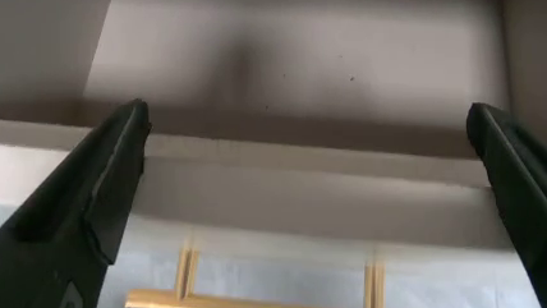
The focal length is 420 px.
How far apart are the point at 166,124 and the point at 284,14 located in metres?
0.126

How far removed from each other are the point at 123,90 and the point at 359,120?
17.8 centimetres

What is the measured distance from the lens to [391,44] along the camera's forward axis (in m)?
0.315

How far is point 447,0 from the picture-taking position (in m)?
0.321

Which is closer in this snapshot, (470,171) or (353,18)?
(470,171)

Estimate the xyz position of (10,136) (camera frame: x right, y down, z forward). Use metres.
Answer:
(-0.086, -0.006, 0.138)

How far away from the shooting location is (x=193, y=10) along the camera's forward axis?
0.331 meters

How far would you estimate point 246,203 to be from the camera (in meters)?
0.126

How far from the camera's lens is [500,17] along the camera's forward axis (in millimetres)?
313

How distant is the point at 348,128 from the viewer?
0.979 ft

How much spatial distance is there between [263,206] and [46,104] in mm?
205

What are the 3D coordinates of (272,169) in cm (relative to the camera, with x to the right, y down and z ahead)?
(0.0, 0.4, 12.7)

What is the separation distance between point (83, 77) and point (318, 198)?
0.819 feet

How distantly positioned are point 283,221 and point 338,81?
8.06 inches

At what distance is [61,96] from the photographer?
281 millimetres

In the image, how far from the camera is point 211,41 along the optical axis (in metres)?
0.324

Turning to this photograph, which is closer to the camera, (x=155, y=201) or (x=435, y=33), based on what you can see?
(x=155, y=201)

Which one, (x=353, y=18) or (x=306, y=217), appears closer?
(x=306, y=217)

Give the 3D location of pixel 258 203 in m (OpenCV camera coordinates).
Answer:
(-0.004, 0.015, 0.125)

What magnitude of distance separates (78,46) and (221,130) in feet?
0.394

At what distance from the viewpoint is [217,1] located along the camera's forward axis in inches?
13.09
